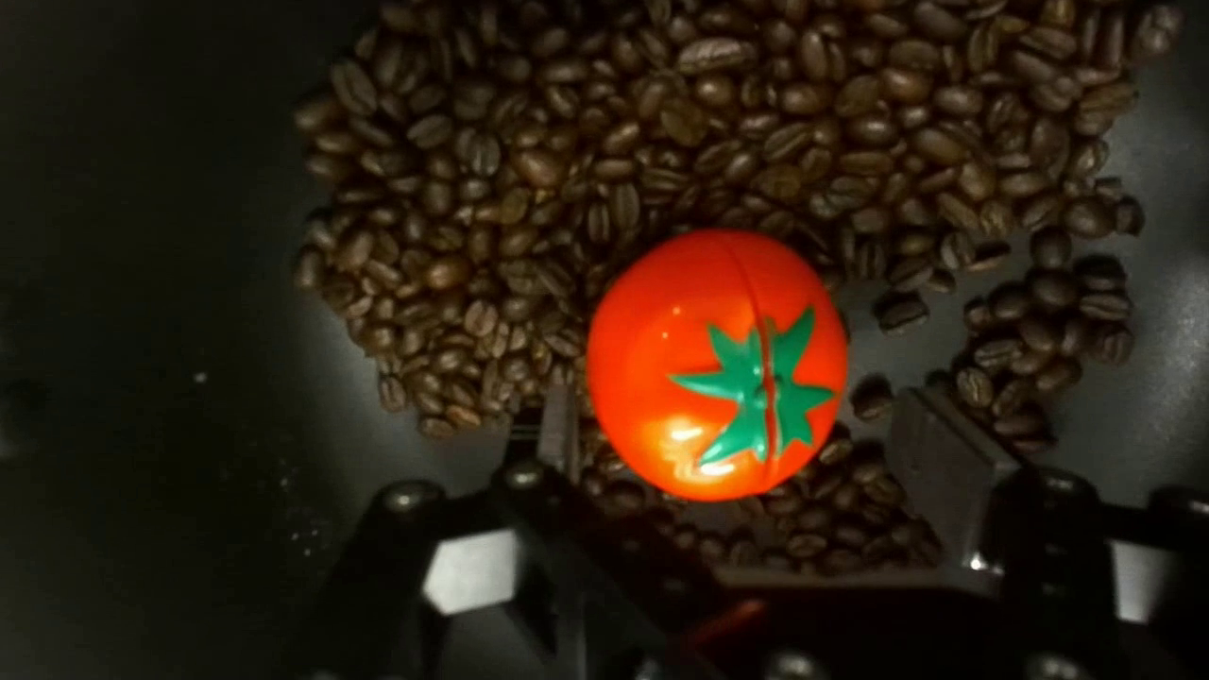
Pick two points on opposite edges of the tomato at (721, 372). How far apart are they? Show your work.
True size ≈ 5.6 cm
Edge pixels: (642, 257), (793, 475)
Size in pixels = √((793 - 642)² + (475 - 257)²) = 265 px
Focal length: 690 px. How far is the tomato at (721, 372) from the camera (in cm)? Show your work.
Distance from the camera = focal length × true size / size in pixels = 690 × 5.6 / 265 = 14.6 cm
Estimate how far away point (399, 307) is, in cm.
17.7
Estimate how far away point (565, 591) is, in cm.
11.5
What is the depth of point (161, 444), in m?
0.143
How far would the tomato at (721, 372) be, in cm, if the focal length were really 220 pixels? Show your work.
Distance from the camera = focal length × true size / size in pixels = 220 × 5.6 / 265 = 4.6 cm
